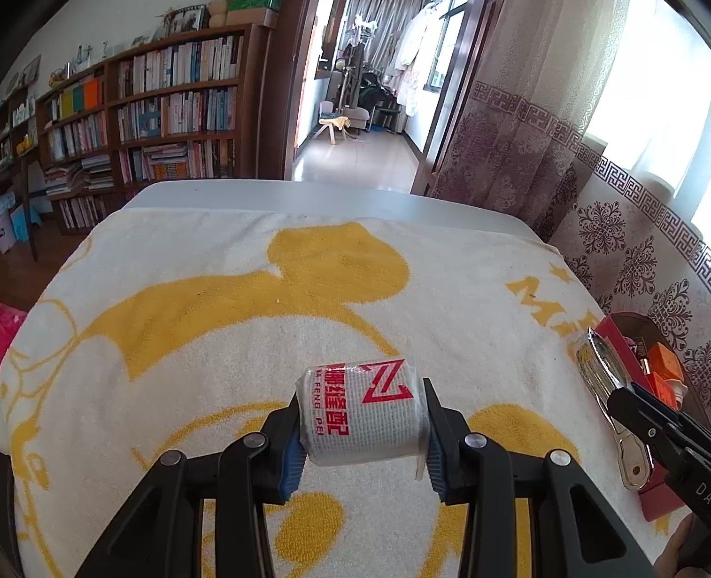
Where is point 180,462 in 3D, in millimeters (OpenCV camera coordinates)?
(-50, 47, 59)

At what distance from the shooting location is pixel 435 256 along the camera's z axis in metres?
0.35

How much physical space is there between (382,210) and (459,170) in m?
0.30

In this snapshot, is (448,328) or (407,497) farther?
(448,328)

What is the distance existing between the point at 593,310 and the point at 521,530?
35.6 centimetres

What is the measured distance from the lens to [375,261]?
0.32m

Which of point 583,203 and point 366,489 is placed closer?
point 366,489

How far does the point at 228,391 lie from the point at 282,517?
0.09 meters

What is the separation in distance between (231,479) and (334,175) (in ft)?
8.20

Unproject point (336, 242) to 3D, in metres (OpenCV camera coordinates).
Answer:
(-0.022, -0.054, 0.332)

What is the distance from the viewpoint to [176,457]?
0.200ft

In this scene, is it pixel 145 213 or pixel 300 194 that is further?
pixel 300 194

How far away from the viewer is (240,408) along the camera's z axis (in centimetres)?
16.8

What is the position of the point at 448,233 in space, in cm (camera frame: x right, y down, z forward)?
(13.6, -8.3, 40.4)

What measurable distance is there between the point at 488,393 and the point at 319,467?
14.5 cm

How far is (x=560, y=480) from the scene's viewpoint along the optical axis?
4.8 centimetres

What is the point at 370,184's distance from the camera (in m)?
2.33

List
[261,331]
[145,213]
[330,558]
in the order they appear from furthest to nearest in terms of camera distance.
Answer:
1. [145,213]
2. [261,331]
3. [330,558]

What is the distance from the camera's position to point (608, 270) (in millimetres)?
463

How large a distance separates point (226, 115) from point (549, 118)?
1.22m

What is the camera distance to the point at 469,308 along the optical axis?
0.935 feet

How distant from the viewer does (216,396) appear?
170 mm

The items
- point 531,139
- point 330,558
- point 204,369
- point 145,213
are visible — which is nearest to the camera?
point 330,558
